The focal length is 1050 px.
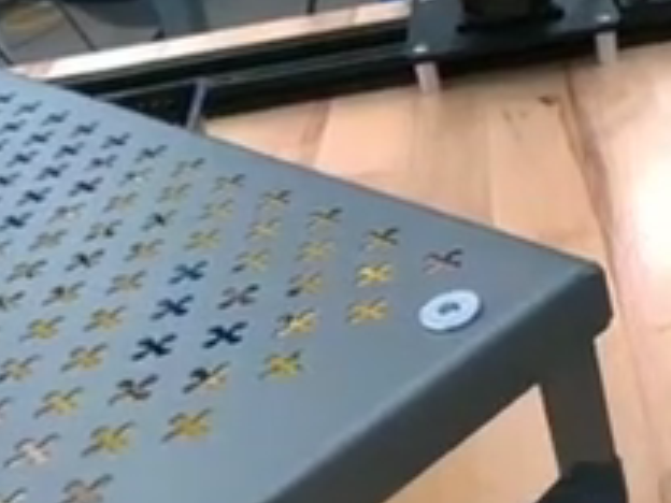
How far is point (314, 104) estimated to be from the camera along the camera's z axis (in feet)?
2.128

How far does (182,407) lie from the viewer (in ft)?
0.486

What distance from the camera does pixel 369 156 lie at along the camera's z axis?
1.862ft

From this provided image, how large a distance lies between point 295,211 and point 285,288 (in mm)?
28

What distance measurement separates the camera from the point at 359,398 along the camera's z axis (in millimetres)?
140

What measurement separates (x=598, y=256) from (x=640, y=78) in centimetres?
19.0

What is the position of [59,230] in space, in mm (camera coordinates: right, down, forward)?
(-50, -3, 213)

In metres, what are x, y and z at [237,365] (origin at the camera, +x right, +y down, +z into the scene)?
(-0.013, 0.016, 0.154)

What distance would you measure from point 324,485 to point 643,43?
54.1 cm

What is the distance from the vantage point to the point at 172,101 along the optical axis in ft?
1.917

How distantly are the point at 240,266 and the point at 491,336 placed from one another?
0.171ft

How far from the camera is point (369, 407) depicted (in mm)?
137

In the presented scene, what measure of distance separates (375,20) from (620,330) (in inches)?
15.43

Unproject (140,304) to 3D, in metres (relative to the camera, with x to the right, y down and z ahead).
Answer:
(-0.030, 0.009, 0.178)

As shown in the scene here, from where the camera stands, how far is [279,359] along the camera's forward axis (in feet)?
0.500

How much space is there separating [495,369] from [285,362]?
0.097ft

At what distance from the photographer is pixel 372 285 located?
16.4 cm

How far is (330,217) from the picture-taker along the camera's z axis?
189 millimetres
